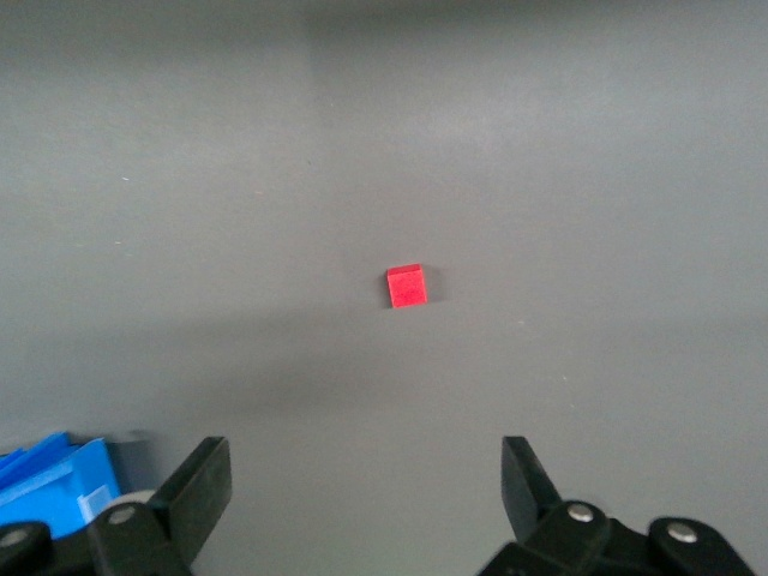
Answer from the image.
To grasp the red cube, what opening width is needed?
3.7 centimeters
Estimate how far from the lens the red cube is.
48.3 centimeters
